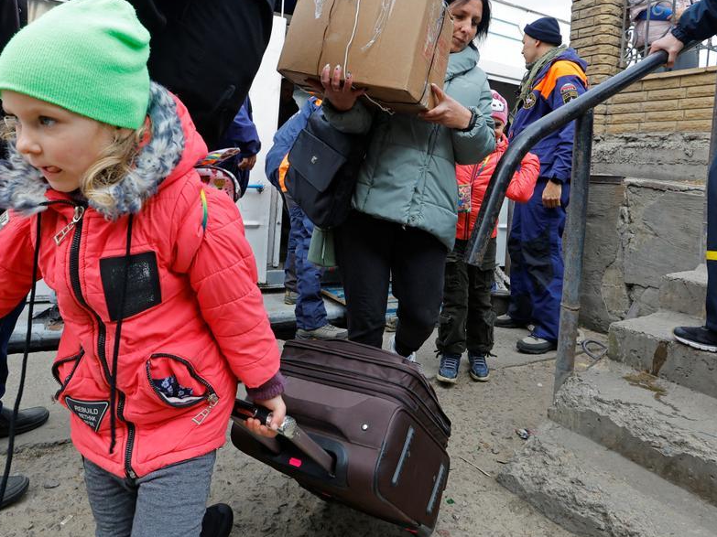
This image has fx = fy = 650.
> Let's figure out how wide the maroon rolling suitcase at 358,432 is.
A. 0.04 m B. 0.17 m C. 0.37 m D. 0.08 m
C
> How far are the maroon rolling suitcase at 358,432 and the cardboard box at 371,32 from each other?
A. 1.01 m B. 1.97 m
A
> What's the overall length of the black backpack at 325,170?
A. 0.17 m B. 0.34 m C. 0.08 m D. 0.04 m
B
> Which sits further from the lens, the black backpack at 325,170 or the maroon rolling suitcase at 358,432?
A. the black backpack B. the maroon rolling suitcase
A
